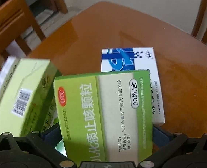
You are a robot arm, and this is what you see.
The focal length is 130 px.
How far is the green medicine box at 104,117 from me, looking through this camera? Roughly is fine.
10 centimeters

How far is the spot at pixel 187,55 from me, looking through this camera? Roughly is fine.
27 centimeters

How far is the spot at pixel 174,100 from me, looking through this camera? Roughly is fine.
23 centimeters

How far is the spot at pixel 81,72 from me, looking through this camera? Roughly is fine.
29 centimeters

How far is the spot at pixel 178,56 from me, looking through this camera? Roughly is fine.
27 centimeters

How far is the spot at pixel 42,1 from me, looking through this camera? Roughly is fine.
183 centimeters

